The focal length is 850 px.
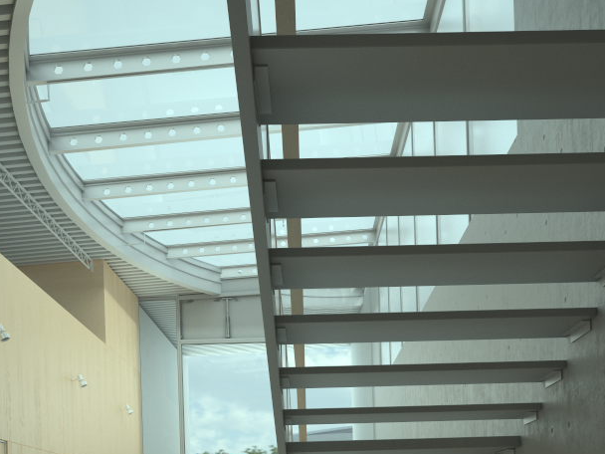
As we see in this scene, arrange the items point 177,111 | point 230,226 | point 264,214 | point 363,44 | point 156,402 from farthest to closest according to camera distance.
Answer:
1. point 156,402
2. point 230,226
3. point 177,111
4. point 264,214
5. point 363,44

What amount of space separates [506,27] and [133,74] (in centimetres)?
460

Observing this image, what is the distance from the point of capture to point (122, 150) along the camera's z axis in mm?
12132

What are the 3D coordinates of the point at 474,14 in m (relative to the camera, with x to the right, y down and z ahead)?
(1.36, -1.57, 7.56)

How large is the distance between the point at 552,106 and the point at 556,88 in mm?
123

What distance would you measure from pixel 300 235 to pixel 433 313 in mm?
1163

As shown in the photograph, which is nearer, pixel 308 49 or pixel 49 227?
pixel 308 49

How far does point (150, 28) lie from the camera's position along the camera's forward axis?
946cm

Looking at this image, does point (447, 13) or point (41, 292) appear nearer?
point (447, 13)

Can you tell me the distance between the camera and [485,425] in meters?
6.37

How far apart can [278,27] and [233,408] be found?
13.9 metres

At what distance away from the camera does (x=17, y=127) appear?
10115 millimetres

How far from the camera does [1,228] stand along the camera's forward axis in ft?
42.7

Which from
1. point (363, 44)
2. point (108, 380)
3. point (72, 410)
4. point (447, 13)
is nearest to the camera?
point (363, 44)

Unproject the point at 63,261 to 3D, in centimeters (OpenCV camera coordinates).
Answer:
(-399, 58, 1486)

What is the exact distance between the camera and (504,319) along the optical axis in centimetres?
406

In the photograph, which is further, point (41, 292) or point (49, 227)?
point (49, 227)

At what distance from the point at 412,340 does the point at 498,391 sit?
72.1 inches

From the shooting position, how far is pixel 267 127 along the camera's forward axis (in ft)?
15.2

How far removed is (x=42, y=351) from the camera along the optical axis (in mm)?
10926

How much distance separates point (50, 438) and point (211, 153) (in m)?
4.43

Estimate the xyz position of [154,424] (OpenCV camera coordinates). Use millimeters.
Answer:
(-3017, 3822, 16956)

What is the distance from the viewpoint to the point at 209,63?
32.1ft
